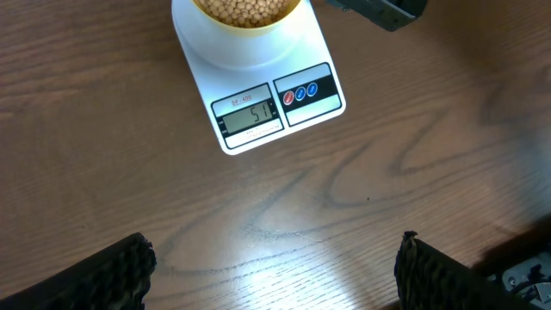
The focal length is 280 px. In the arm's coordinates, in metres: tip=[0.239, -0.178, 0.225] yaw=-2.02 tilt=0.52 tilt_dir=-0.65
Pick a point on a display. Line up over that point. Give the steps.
Display: pixel (250, 115)
Going straight down, the gripper lands at: (252, 194)
Offset right in the image ≈ -0.006 m
Offset up in the image ≈ 0.088 m
Image right, in the arm's axes = (cos(yaw), sin(yaw)) = (cos(-2.02), sin(-2.02)) = (-0.434, -0.901)
Image up, in the arm's axes = (-sin(yaw), cos(yaw)) = (0.901, -0.434)
Move = offset right * image right + offset up * image up = -0.006 * (-0.434, -0.901) + 0.088 * (0.901, -0.434) = (0.082, -0.033) m
New position = tip + move = (0.239, -0.178) + (0.082, -0.033) = (0.321, -0.211) m
Distance to move = sqrt(0.082^2 + (-0.033)^2) = 0.088 m
Already lined up (within 0.02 m)? 0.088 >= 0.02, so no
